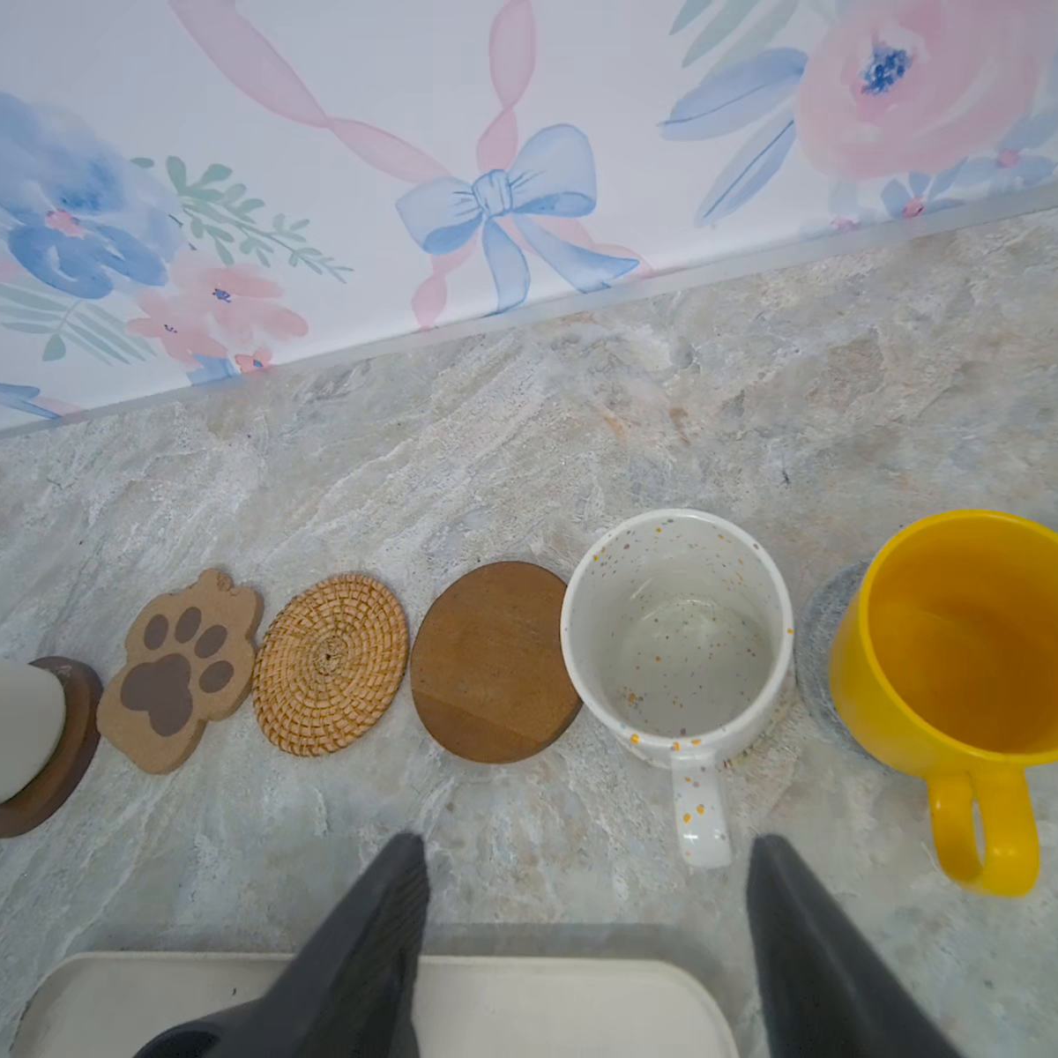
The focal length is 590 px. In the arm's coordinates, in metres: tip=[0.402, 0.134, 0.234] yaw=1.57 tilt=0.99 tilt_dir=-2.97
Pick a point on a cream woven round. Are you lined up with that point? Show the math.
Cream woven round: at (333, 651)
Going straight down, the gripper lands at: (695, 872)
Error right in the image ≈ -0.213 m
Error up in the image ≈ 0.118 m
Image right, in the arm's axes = (cos(yaw), sin(yaw)) = (cos(1.57), sin(1.57)) = (0.001, 1.000)
Image up, in the arm's axes = (-sin(yaw), cos(yaw)) = (-1.000, 0.001)
Move = error right × image right + error up × image up = -0.213 × (0.001, 1.000) + 0.118 × (-1.000, 0.001) = (-0.118, -0.213) m
New position = tip + move = (0.402, 0.134) + (-0.118, -0.213) = (0.284, -0.079) m
Distance to move = √((-0.118)² + (-0.213)²) = 0.244 m
Lined up (within 0.02 m)? 0.244 ≥ 0.02, so no
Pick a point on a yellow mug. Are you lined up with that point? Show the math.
Yellow mug: at (986, 637)
Going straight down, the gripper lands at: (695, 872)
Error right in the image ≈ 0.144 m
Error up in the image ≈ 0.088 m
Image right, in the arm's axes = (cos(yaw), sin(yaw)) = (cos(1.57), sin(1.57)) = (0.001, 1.000)
Image up, in the arm's axes = (-sin(yaw), cos(yaw)) = (-1.000, 0.001)
Move = error right × image right + error up × image up = 0.144 × (0.001, 1.000) + 0.088 × (-1.000, 0.001) = (-0.088, 0.144) m
New position = tip + move = (0.402, 0.134) + (-0.088, 0.144) = (0.314, 0.278) m
Distance to move = √((-0.088)² + 0.144²) = 0.169 m
Lined up (within 0.02 m)? 0.169 ≥ 0.02, so no
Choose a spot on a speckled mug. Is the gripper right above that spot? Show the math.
Speckled mug: at (674, 614)
Going straight down, the gripper lands at: (695, 872)
Error right in the image ≈ 0.001 m
Error up in the image ≈ 0.114 m
Image right, in the arm's axes = (cos(yaw), sin(yaw)) = (cos(1.57), sin(1.57)) = (0.001, 1.000)
Image up, in the arm's axes = (-sin(yaw), cos(yaw)) = (-1.000, 0.001)
Move = error right × image right + error up × image up = 0.001 × (0.001, 1.000) + 0.114 × (-1.000, 0.001) = (-0.114, 0.001) m
New position = tip + move = (0.402, 0.134) + (-0.114, 0.001) = (0.288, 0.135) m
Distance to move = √((-0.114)² + 0.001²) = 0.114 m
Lined up (within 0.02 m)? 0.114 ≥ 0.02, so no
